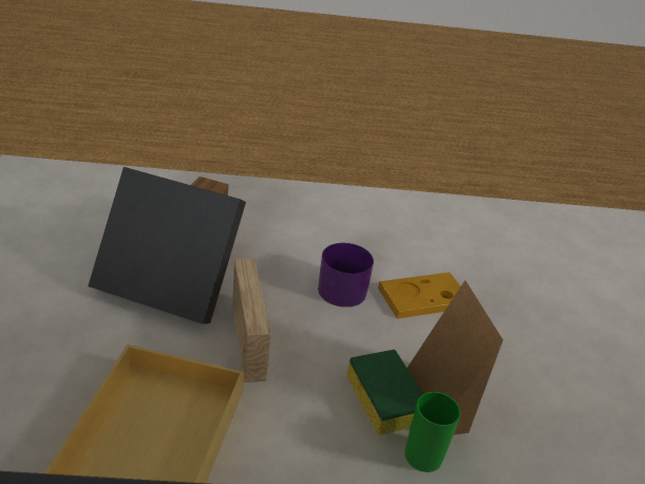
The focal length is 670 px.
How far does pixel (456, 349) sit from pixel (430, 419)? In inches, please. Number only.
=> 3.1
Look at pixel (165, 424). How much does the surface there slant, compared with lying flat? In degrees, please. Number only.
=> 0
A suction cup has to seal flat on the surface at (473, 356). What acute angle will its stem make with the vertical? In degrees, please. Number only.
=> 72
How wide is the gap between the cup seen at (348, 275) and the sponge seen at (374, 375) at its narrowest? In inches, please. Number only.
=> 4.4
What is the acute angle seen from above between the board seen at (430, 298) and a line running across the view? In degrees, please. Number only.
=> 19
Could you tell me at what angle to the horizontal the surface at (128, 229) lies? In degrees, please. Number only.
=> 52
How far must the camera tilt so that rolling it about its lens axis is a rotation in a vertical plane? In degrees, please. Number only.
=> 35
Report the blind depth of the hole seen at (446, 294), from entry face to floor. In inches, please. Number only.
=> 0.4
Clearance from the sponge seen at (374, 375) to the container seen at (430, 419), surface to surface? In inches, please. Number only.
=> 0.6
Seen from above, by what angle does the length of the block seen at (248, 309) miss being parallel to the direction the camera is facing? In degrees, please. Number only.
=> 17
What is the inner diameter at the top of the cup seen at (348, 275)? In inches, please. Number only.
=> 2.6
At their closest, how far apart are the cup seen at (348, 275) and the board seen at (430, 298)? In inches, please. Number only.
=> 0.7
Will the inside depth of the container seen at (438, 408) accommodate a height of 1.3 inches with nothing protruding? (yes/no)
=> yes
